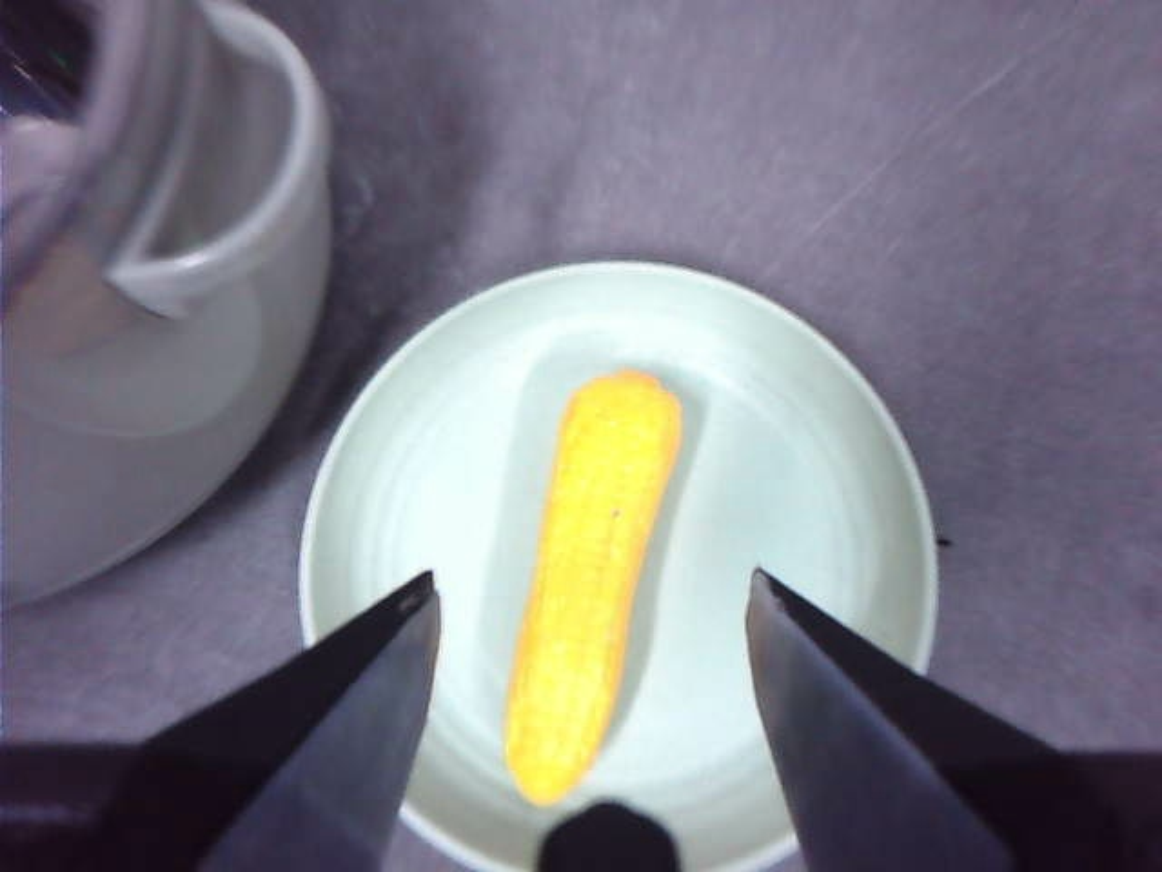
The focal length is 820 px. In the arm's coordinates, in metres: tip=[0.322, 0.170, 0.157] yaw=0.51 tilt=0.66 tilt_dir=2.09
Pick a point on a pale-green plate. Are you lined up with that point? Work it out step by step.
Pale-green plate: at (819, 456)
Spot straight below the gripper: (593, 630)
Gap right in the image ≈ 0.075 m
Gap up in the image ≈ 0.061 m
Image right, in the arm's axes = (cos(yaw), sin(yaw)) = (cos(0.51), sin(0.51)) = (0.873, 0.488)
Image up, in the arm's axes = (-sin(yaw), cos(yaw)) = (-0.488, 0.873)
Move = gap right × image right + gap up × image up = 0.075 × (0.873, 0.488) + 0.061 × (-0.488, 0.873) = (0.036, 0.090) m
Target = tip + move = (0.322, 0.170) + (0.036, 0.090) = (0.358, 0.260) m
Length of the move = √(0.036² + 0.090²) = 0.097 m
Lined up (within 0.02 m)? 0.097 ≥ 0.02, so no
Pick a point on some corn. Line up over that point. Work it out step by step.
Corn: at (592, 573)
Spot straight below the gripper: (593, 630)
Gap right in the image ≈ -0.001 m
Gap up in the image ≈ 0.017 m
Image right, in the arm's axes = (cos(yaw), sin(yaw)) = (cos(0.51), sin(0.51)) = (0.873, 0.488)
Image up, in the arm's axes = (-sin(yaw), cos(yaw)) = (-0.488, 0.873)
Move = gap right × image right + gap up × image up = -0.001 × (0.873, 0.488) + 0.017 × (-0.488, 0.873) = (-0.009, 0.014) m
Target = tip + move = (0.322, 0.170) + (-0.009, 0.014) = (0.313, 0.184) m
Length of the move = √((-0.009)² + 0.014²) = 0.017 m
Lined up already (within 0.02 m)? 0.017 < 0.02, so yes
